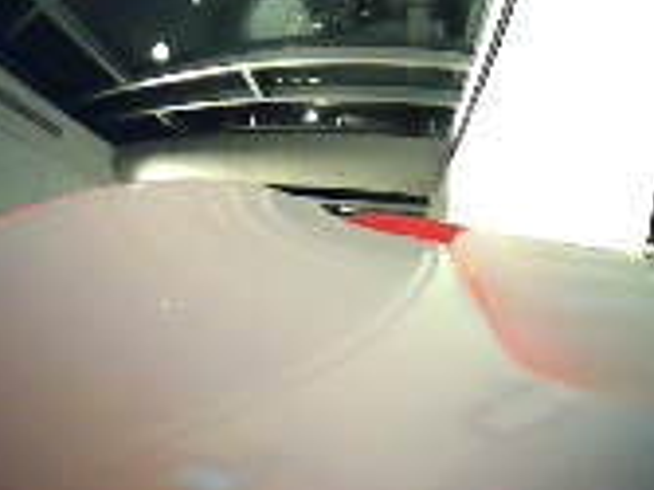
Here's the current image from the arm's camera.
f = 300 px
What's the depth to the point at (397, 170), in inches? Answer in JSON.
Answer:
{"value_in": 105.7}
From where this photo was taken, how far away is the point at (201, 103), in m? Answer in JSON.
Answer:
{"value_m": 2.614}
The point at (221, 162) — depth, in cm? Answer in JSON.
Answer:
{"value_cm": 289.7}
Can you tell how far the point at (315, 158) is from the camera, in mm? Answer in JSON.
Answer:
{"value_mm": 2764}
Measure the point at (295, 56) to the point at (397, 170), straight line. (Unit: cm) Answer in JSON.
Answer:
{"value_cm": 131.4}
